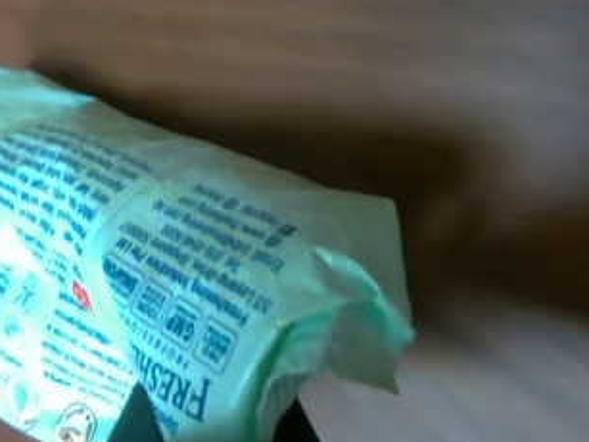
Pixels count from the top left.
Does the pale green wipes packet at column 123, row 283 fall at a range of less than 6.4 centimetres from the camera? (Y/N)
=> N
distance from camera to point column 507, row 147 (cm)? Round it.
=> 10 centimetres
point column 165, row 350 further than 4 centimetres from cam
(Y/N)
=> Y
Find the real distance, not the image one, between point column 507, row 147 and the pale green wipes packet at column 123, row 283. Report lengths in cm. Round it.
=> 6 centimetres
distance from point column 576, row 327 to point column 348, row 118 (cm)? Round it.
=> 5 centimetres
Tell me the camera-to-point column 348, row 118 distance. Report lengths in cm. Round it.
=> 11 centimetres
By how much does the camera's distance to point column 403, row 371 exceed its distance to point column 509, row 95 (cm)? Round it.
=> 2 centimetres
